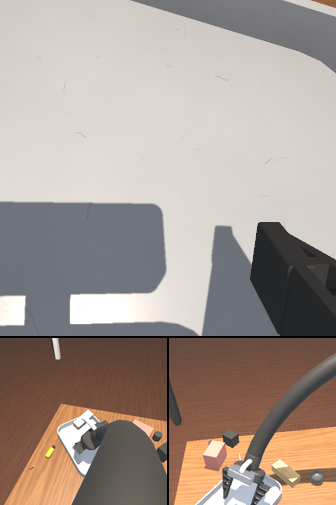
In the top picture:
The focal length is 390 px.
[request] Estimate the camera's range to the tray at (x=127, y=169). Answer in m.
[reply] 0.148 m
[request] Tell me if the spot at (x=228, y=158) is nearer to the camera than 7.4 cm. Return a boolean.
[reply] false
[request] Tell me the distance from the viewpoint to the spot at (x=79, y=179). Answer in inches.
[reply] 5.6 in
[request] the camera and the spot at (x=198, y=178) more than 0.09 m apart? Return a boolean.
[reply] true
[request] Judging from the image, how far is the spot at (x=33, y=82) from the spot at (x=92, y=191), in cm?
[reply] 5.0 cm
